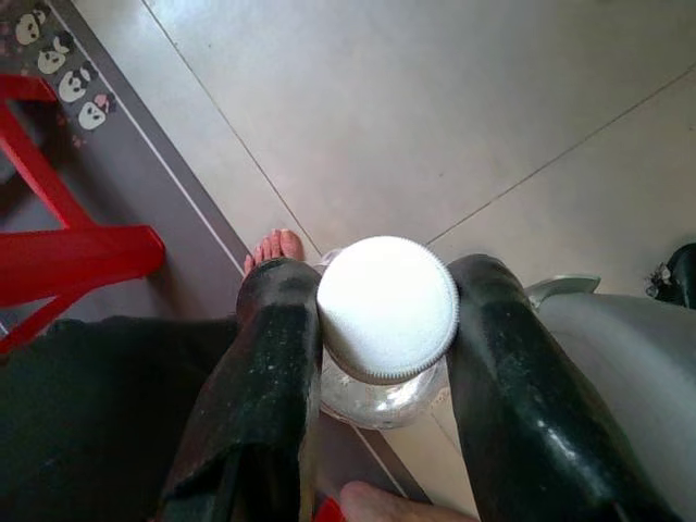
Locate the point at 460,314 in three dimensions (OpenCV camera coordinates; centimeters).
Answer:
(2.0, 1.0, 8.2)

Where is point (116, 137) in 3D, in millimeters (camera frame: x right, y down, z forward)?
(-361, -188, 671)

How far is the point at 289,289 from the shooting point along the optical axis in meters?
0.080

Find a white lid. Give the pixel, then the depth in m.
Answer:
(388, 308), 0.082 m

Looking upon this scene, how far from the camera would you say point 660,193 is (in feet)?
1.909

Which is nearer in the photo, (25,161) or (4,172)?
(25,161)

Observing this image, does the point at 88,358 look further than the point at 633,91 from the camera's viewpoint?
No

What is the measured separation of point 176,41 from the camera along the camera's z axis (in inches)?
25.24

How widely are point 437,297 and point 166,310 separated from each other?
0.705m

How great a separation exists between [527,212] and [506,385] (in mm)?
596

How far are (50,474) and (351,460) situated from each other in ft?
1.879

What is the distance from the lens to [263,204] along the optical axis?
0.662m

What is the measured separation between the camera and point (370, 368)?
80mm

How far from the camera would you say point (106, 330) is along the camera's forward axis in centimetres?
27.5

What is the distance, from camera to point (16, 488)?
0.199 m

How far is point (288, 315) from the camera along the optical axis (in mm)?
72

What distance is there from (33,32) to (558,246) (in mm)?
837

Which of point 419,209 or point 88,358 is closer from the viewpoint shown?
point 88,358

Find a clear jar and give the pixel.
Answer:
(381, 390)
